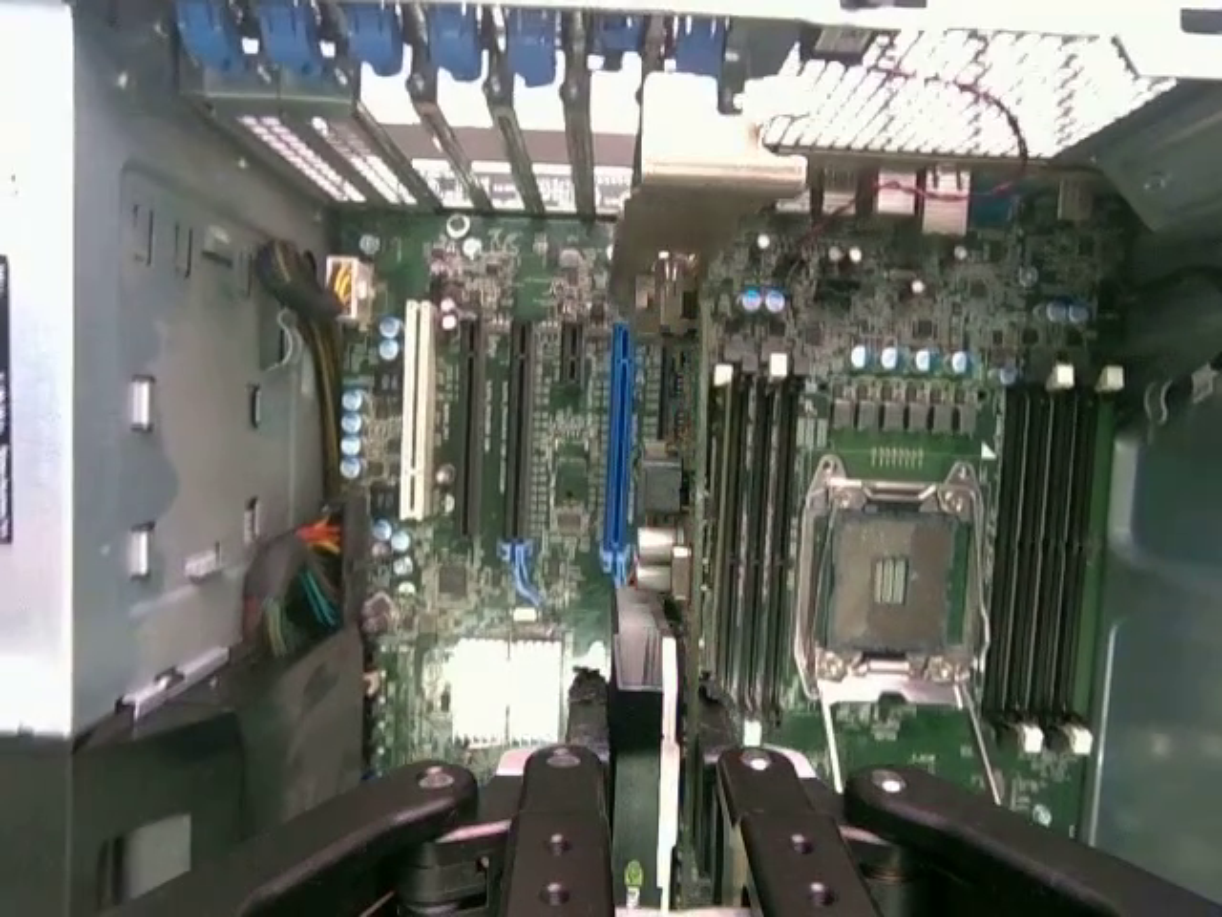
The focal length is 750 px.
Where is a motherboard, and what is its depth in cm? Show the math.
Pixel: (863, 440)
Edges: (348, 479), (1104, 508)
Apparent size = √((1104 - 348)² + (508 - 479)²) = 757 px
Physical size ≈ 31.6 cm
Distance = focal length · physical size / apparent size = 750 · 31.6 / 757 = 31.3 cm
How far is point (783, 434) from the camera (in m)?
0.307
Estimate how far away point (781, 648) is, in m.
0.314
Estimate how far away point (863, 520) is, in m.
0.310
